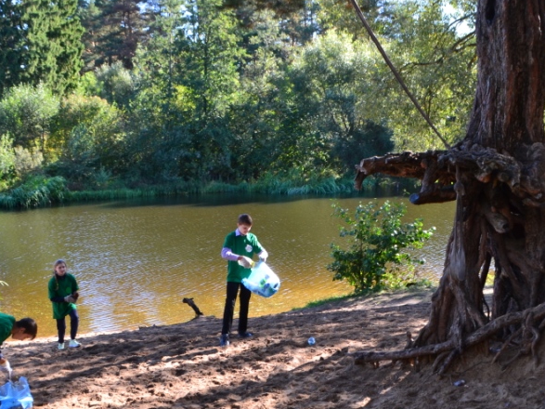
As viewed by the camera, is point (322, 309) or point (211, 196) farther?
point (211, 196)

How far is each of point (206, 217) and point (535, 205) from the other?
25.0 metres

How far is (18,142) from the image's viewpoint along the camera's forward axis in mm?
43583

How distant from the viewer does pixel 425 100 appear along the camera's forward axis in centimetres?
1546

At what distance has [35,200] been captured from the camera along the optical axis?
122 feet

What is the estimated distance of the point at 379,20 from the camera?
615 inches

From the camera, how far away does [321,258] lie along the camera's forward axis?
1970 cm

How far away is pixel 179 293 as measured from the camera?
16.4 m

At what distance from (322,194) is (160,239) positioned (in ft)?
49.7

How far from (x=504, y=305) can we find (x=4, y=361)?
170 inches

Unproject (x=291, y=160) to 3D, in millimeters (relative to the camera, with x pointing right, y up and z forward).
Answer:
(1176, 2598, 42760)

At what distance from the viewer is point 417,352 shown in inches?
254

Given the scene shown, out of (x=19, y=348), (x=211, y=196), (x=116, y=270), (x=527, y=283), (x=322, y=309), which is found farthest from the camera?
(x=211, y=196)

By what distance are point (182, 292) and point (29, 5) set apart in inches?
1394

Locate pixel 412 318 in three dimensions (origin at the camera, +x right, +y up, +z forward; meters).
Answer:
(1.82, -1.47, 9.21)

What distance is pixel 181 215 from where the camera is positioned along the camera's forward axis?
31274 millimetres

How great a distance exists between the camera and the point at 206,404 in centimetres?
647

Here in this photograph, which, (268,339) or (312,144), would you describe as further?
(312,144)

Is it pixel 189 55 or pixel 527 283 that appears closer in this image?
pixel 527 283

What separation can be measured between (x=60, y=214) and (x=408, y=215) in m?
15.7

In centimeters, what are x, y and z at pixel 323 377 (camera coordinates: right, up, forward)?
(49, -166, 687)

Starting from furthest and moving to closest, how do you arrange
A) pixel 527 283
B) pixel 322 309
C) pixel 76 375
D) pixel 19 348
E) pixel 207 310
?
pixel 207 310, pixel 322 309, pixel 19 348, pixel 76 375, pixel 527 283

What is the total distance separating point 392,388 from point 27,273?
49.9ft
